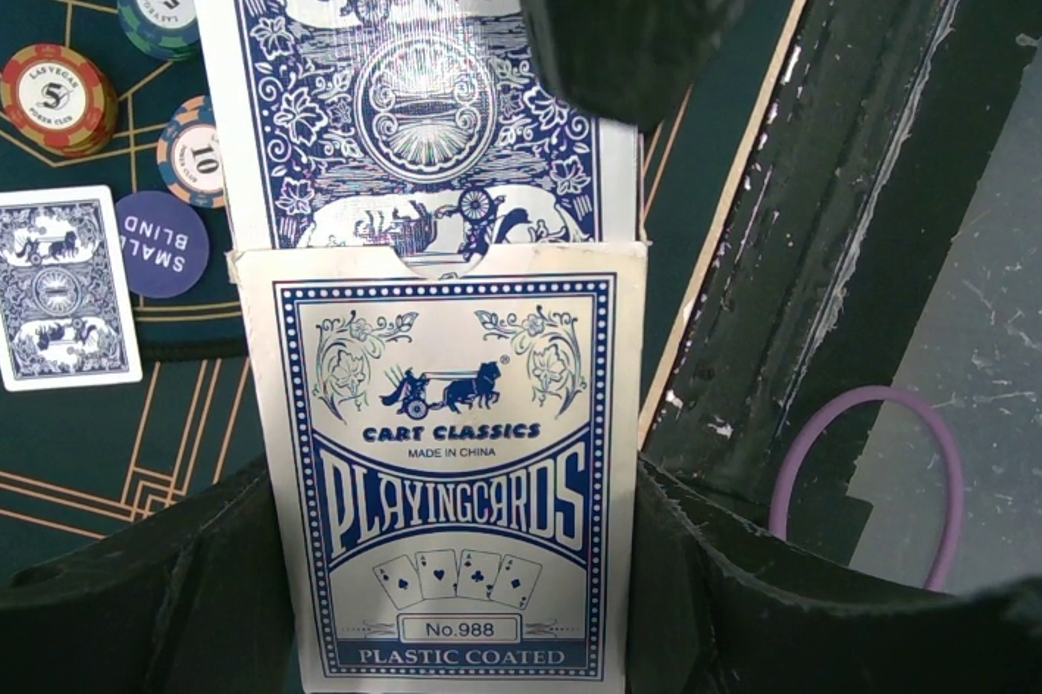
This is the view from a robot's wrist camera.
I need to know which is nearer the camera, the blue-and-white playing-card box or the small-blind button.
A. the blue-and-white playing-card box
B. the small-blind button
A
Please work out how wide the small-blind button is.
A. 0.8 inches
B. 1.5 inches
B
